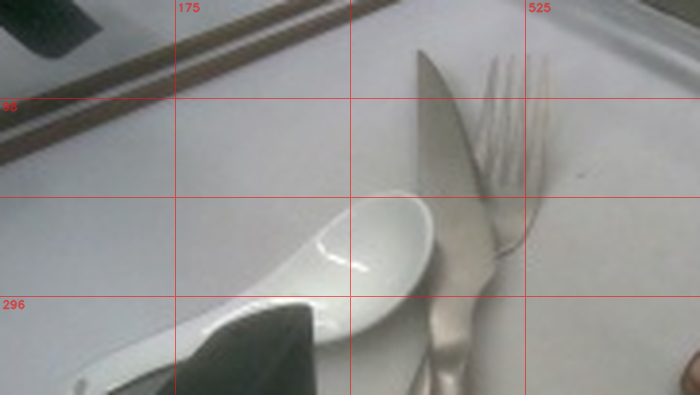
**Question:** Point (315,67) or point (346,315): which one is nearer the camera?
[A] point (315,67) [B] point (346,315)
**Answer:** B

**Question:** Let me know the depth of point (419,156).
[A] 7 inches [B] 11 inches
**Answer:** B

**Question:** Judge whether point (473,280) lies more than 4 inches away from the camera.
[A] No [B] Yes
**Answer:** B

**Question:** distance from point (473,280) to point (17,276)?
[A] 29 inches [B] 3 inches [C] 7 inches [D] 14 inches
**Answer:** C

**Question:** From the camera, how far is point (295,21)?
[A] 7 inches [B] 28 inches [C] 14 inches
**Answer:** C

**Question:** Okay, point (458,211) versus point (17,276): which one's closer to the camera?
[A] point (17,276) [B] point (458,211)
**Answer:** B

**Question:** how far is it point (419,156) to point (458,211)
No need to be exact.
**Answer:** 1 inch

